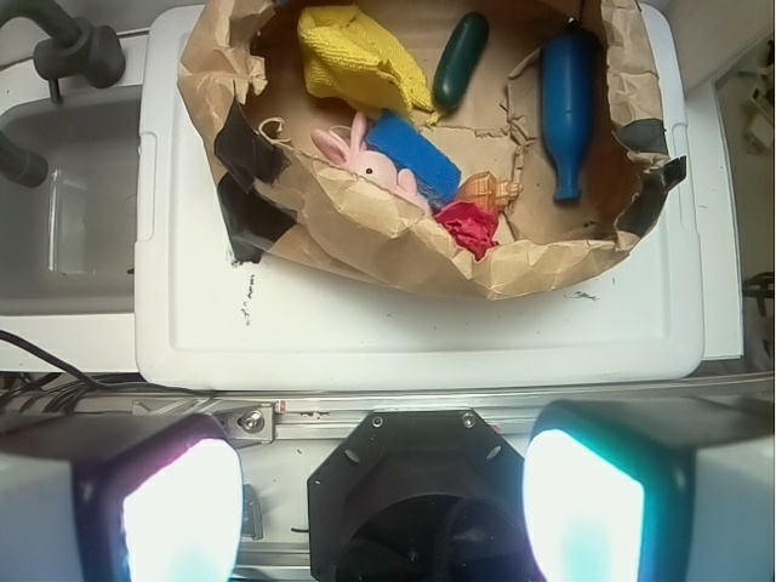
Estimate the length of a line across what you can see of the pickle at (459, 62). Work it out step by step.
Physical span ≈ 2.6 cm
Edges: (441, 54), (475, 69)
Span in the image = √((475 − 441)² + (69 − 54)²) = 37 px
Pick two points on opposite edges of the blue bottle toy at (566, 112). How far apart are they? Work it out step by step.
Physical span ≈ 3.4 cm
Edges: (541, 112), (593, 112)
Span in the image = 593 − 541 = 52 px
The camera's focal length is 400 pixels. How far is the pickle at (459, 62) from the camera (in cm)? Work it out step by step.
Depth = focal length × physical span / span in the image = 400 × 2.6 / 37 = 28.1 cm
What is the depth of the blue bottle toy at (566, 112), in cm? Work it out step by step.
Depth = focal length × physical span / span in the image = 400 × 3.4 / 52 = 26.2 cm
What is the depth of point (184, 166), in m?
0.277
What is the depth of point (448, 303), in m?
0.270
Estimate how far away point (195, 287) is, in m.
0.274
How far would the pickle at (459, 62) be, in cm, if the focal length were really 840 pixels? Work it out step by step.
Depth = focal length × physical span / span in the image = 840 × 2.6 / 37 = 59.0 cm
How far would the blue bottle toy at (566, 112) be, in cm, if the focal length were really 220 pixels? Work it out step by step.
Depth = focal length × physical span / span in the image = 220 × 3.4 / 52 = 14.4 cm
